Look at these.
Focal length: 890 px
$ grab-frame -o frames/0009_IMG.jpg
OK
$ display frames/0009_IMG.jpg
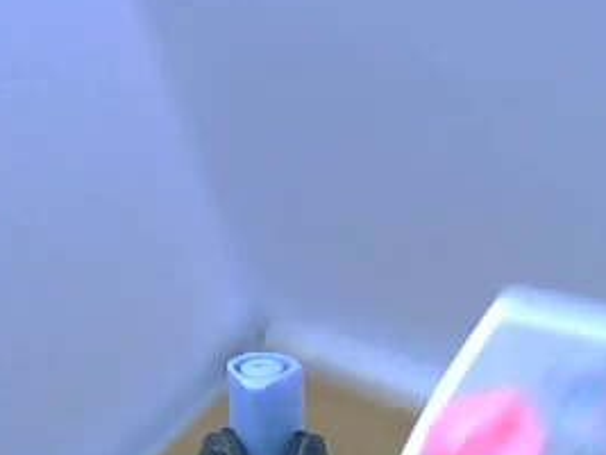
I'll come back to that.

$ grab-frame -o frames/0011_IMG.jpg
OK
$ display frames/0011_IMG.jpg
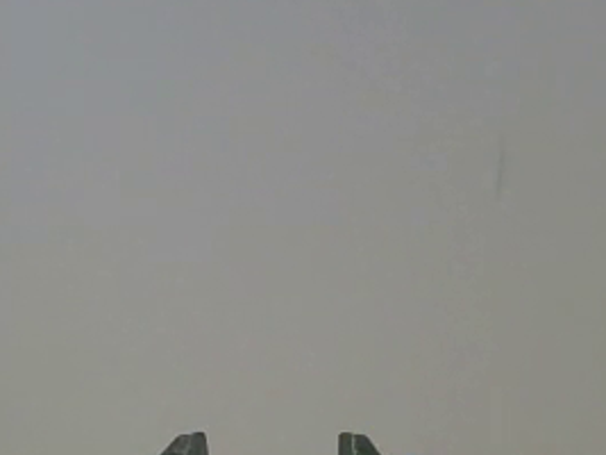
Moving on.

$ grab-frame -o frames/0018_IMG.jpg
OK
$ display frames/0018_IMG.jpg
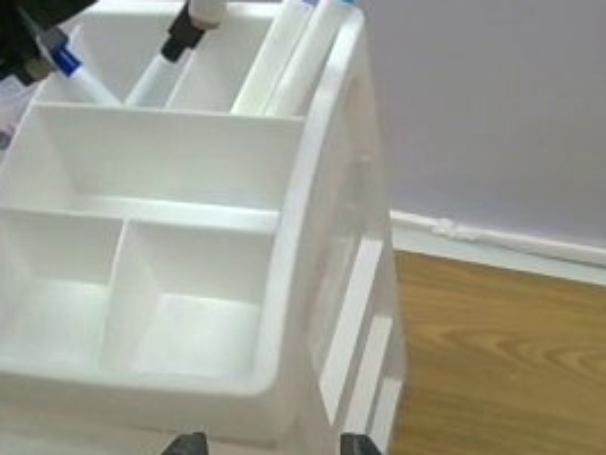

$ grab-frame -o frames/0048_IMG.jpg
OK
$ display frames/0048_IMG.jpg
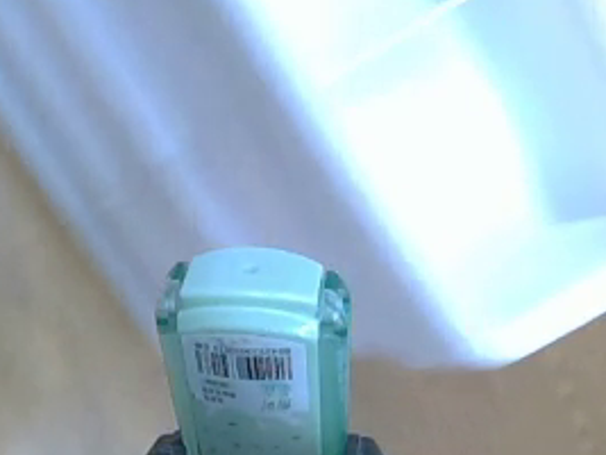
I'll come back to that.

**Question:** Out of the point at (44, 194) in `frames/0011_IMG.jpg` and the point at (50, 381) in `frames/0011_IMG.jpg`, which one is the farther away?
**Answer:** The point at (50, 381) in `frames/0011_IMG.jpg`.

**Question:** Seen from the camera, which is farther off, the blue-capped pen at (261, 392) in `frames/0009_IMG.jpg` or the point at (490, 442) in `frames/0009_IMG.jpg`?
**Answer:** The point at (490, 442) in `frames/0009_IMG.jpg`.

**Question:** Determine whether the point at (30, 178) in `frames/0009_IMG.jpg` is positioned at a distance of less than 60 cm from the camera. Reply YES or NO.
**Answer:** NO.

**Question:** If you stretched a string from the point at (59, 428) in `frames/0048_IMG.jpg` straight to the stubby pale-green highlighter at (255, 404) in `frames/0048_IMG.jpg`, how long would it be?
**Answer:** 27.1 cm.

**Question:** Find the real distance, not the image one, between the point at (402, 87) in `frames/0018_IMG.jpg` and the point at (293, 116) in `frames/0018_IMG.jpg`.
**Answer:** 24.7 cm.

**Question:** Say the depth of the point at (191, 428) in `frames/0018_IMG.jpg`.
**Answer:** 33.5 cm.

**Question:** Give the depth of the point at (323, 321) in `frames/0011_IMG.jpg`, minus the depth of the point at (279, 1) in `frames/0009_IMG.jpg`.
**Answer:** -28.2 cm.

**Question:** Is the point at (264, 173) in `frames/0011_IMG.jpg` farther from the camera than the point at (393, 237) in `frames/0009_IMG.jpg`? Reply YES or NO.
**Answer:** NO.

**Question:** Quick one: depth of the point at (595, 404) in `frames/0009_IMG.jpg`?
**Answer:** 41.0 cm.

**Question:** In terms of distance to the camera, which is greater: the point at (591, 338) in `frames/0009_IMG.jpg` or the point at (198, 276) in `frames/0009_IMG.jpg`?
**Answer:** The point at (198, 276) in `frames/0009_IMG.jpg`.

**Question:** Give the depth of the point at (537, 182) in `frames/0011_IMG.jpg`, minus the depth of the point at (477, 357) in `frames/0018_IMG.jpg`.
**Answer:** -23.7 cm.

